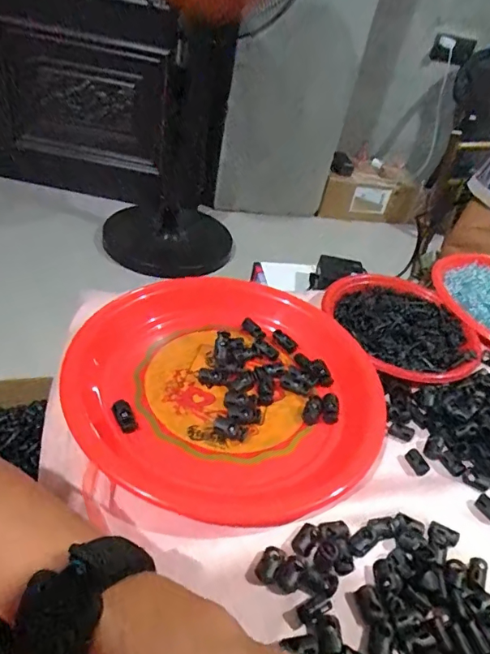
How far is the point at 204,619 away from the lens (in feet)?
0.70

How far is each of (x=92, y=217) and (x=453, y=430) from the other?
138.2 cm

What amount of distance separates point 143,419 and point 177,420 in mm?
26

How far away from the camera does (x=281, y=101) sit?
1439mm

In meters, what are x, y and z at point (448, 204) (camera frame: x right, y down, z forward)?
(0.402, -0.242, 0.948)

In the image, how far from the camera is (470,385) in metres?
0.44

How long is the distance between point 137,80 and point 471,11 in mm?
1167

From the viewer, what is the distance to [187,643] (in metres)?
0.20

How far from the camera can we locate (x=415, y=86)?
5.497 feet

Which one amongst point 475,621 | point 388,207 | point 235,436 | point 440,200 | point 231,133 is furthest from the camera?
point 388,207

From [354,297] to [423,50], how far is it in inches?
58.69

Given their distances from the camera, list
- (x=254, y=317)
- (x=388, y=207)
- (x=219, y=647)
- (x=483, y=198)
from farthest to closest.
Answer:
(x=388, y=207) → (x=483, y=198) → (x=254, y=317) → (x=219, y=647)

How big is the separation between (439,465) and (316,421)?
10.4cm

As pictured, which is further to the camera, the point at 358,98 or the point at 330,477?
the point at 358,98

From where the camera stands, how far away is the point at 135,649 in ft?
0.65

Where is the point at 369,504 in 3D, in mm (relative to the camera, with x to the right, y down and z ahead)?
(90, 128, 345)

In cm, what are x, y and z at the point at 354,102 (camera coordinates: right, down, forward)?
(37.1, -75.7, 161.6)

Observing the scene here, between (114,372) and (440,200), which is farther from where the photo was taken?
(440,200)

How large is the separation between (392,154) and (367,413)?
1664 millimetres

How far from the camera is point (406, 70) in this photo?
5.341 feet

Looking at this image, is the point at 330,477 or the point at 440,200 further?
the point at 440,200

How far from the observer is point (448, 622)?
11.59 inches

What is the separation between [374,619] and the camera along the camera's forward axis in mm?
290
